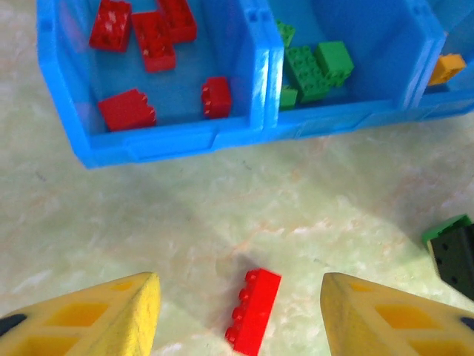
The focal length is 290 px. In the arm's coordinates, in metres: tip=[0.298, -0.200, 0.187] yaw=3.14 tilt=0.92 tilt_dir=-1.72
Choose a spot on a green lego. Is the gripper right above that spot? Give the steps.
Green lego: at (331, 55)
Where the gripper would land: (204, 287)
Gap right in the image ≈ 0.126 m
Gap up in the image ≈ 0.245 m
Image right, in the arm's axes = (cos(yaw), sin(yaw)) = (cos(3.14), sin(3.14)) = (-1.000, 0.002)
Image up, in the arm's axes = (-sin(yaw), cos(yaw)) = (-0.002, -1.000)
Move = gap right · image right + gap up · image up = 0.126 · (-1.000, 0.002) + 0.245 · (-0.002, -1.000) = (-0.126, -0.245) m
Goal = tip + move = (0.298, -0.200) + (-0.126, -0.245) = (0.172, -0.445) m
Length of the move = √((-0.126)² + (-0.245)²) = 0.276 m
Lined up (within 0.02 m)? 0.276 ≥ 0.02, so no
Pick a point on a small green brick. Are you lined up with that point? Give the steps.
Small green brick: at (289, 96)
Where the gripper would land: (204, 287)
Gap right in the image ≈ 0.074 m
Gap up in the image ≈ 0.185 m
Image right, in the arm's axes = (cos(yaw), sin(yaw)) = (cos(3.14), sin(3.14)) = (-1.000, 0.002)
Image up, in the arm's axes = (-sin(yaw), cos(yaw)) = (-0.002, -1.000)
Move = gap right · image right + gap up · image up = 0.074 · (-1.000, 0.002) + 0.185 · (-0.002, -1.000) = (-0.074, -0.185) m
Goal = tip + move = (0.298, -0.200) + (-0.074, -0.185) = (0.224, -0.385) m
Length of the move = √((-0.074)² + (-0.185)²) = 0.199 m
Lined up (within 0.02 m)? 0.199 ≥ 0.02, so no
